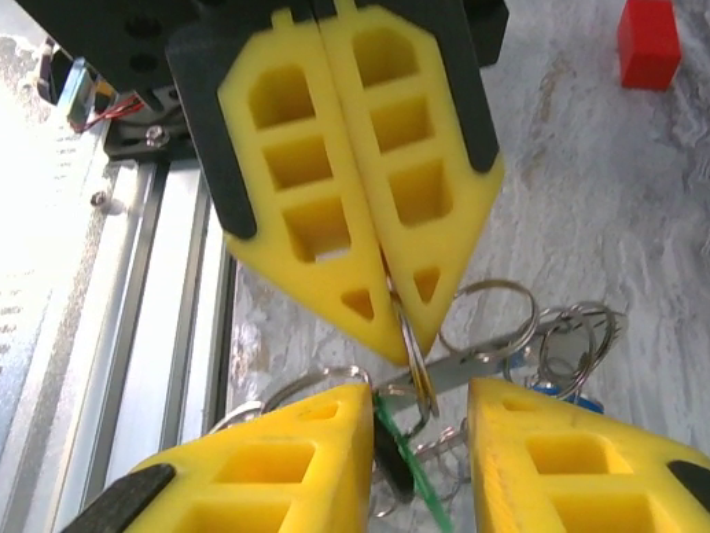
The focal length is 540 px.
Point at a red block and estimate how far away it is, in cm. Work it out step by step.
Position in the image: (650, 41)
Endpoints: (617, 43), (680, 43)
Span in the image = 680 - 617 = 63 px
Physical span: about 4.1 cm
Distance = focal length * physical span / span in the image = 540 * 4.1 / 63 = 35.1 cm
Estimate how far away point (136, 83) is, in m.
0.123
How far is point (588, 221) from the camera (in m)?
0.295
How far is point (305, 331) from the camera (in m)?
0.263
